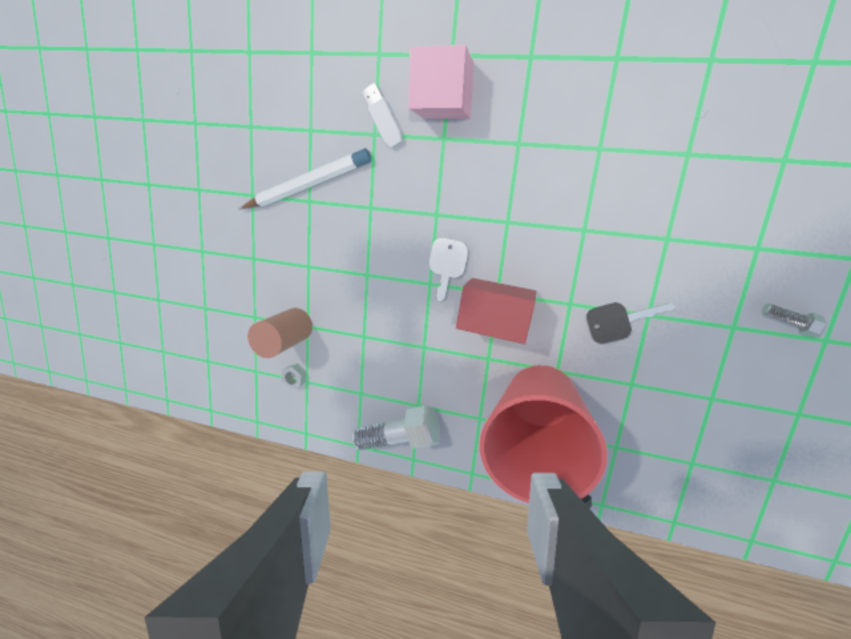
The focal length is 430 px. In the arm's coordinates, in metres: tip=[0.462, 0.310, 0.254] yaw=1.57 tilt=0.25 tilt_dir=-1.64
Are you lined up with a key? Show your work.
Key: pixel (447, 261)
Where the gripper would land: (497, 327)
Error right in the picture ≈ -0.044 m
Error up in the picture ≈ 0.039 m
Picture right, in the arm's axes = (cos(yaw), sin(yaw)) = (cos(1.57), sin(1.57)) = (0.001, 1.000)
Picture up, in the arm's axes = (-sin(yaw), cos(yaw)) = (-1.000, 0.001)
Move = error right × picture right + error up × picture up = -0.044 × (0.001, 1.000) + 0.039 × (-1.000, 0.001) = (-0.039, -0.044) m
Goal = tip + move = (0.462, 0.310) + (-0.039, -0.044) = (0.423, 0.266) m
Distance to move = √((-0.039)² + (-0.044)²) = 0.059 m
Lined up (within 0.02 m)? 0.059 ≥ 0.02, so no
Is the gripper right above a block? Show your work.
Block: pixel (496, 310)
Where the gripper would land: (497, 327)
Error right in the picture ≈ -0.001 m
Error up in the picture ≈ 0.011 m
Picture right, in the arm's axes = (cos(yaw), sin(yaw)) = (cos(1.57), sin(1.57)) = (0.001, 1.000)
Picture up, in the arm's axes = (-sin(yaw), cos(yaw)) = (-1.000, 0.001)
Move = error right × picture right + error up × picture up = -0.001 × (0.001, 1.000) + 0.011 × (-1.000, 0.001) = (-0.011, -0.001) m
Goal = tip + move = (0.462, 0.310) + (-0.011, -0.001) = (0.451, 0.309) m
Distance to move = √((-0.011)² + (-0.001)²) = 0.011 m
Lined up (within 0.02 m)? 0.011 < 0.02, so yes
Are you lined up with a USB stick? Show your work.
USB stick: pixel (382, 116)
Where the gripper would land: (497, 327)
Error right in the picture ≈ -0.092 m
Error up in the picture ≈ 0.144 m
Picture right, in the arm's axes = (cos(yaw), sin(yaw)) = (cos(1.57), sin(1.57)) = (0.001, 1.000)
Picture up, in the arm's axes = (-sin(yaw), cos(yaw)) = (-1.000, 0.001)
Move = error right × picture right + error up × picture up = -0.092 × (0.001, 1.000) + 0.144 × (-1.000, 0.001) = (-0.144, -0.092) m
Goal = tip + move = (0.462, 0.310) + (-0.144, -0.092) = (0.318, 0.218) m
Distance to move = √((-0.144)² + (-0.092)²) = 0.171 m
Lined up (within 0.02 m)? 0.171 ≥ 0.02, so no
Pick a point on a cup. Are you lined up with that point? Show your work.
Cup: pixel (543, 434)
Where the gripper would land: (497, 327)
Error right in the picture ≈ 0.036 m
Error up in the picture ≈ -0.092 m
Picture right, in the arm's axes = (cos(yaw), sin(yaw)) = (cos(1.57), sin(1.57)) = (0.001, 1.000)
Picture up, in the arm's axes = (-sin(yaw), cos(yaw)) = (-1.000, 0.001)
Move = error right × picture right + error up × picture up = 0.036 × (0.001, 1.000) + (-0.092) × (-1.000, 0.001) = (0.092, 0.036) m
Goal = tip + move = (0.462, 0.310) + (0.092, 0.036) = (0.554, 0.346) m
Distance to move = √(0.092² + 0.036²) = 0.099 m
Lined up (within 0.02 m)? 0.099 ≥ 0.02, so no
